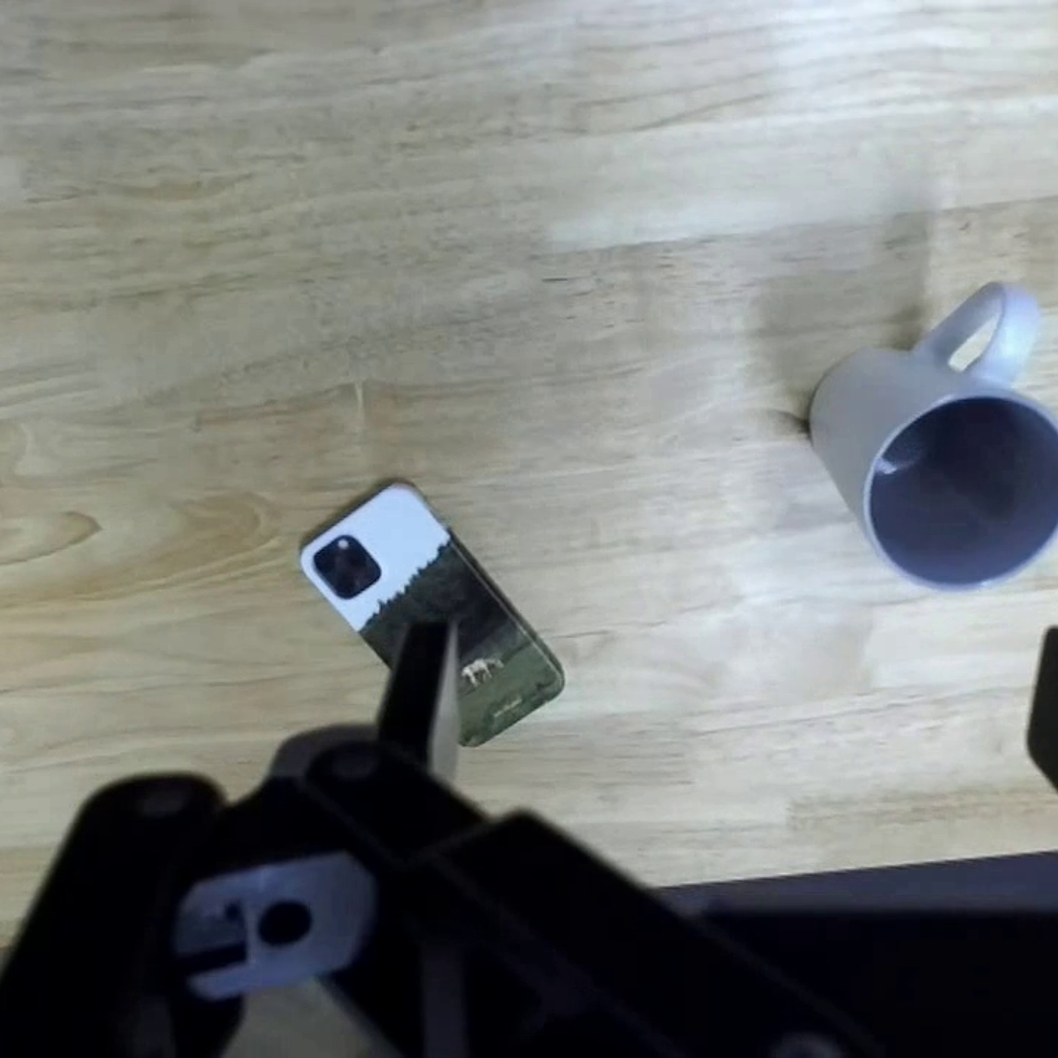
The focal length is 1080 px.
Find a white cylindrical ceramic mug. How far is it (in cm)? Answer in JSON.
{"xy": [949, 462], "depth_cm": 52.7}
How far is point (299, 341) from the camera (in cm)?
53.2
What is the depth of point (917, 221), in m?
0.510
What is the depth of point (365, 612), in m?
0.573
